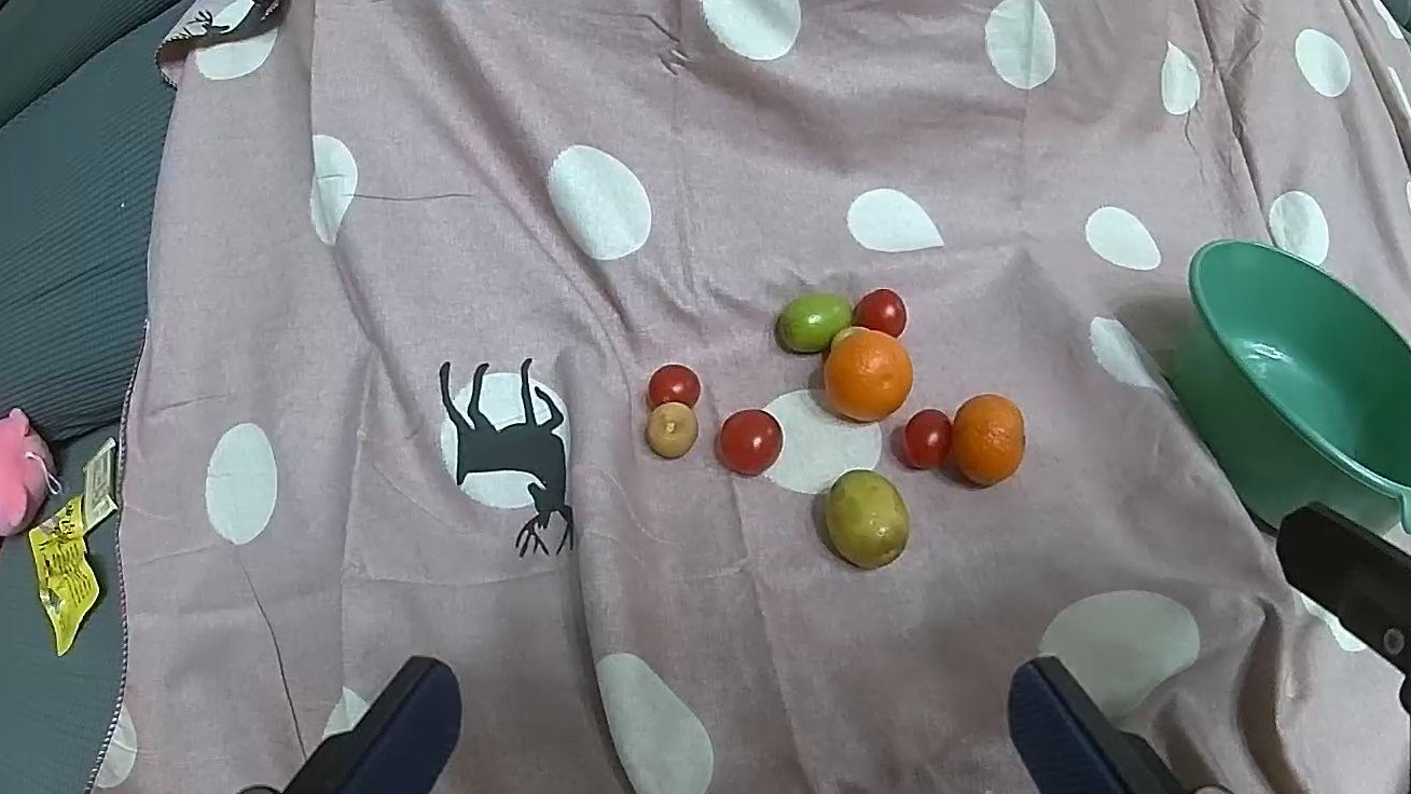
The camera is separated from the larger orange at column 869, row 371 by 32 cm.
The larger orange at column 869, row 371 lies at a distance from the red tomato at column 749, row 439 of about 7 cm.
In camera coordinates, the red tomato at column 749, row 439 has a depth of 31 cm.
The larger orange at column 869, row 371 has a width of 4 cm.
